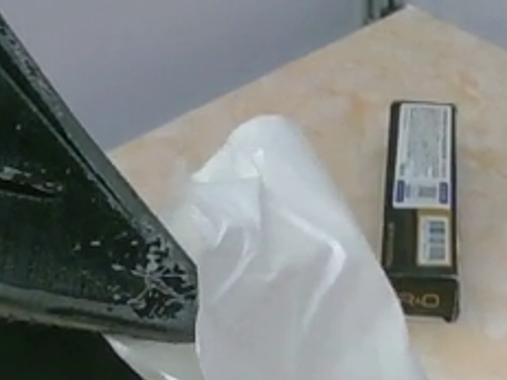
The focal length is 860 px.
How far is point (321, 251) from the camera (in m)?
0.19
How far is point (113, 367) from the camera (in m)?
0.23
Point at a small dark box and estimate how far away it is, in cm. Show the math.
Pixel: (418, 227)
Edge pixels: (386, 211), (458, 210)
Apparent span = √((458 - 386)² + (211 - 210)²) = 72 px
Real span ≈ 4.6 cm
Depth = focal length × real span / apparent span = 860 × 4.6 / 72 = 54.9 cm
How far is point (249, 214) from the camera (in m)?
0.19
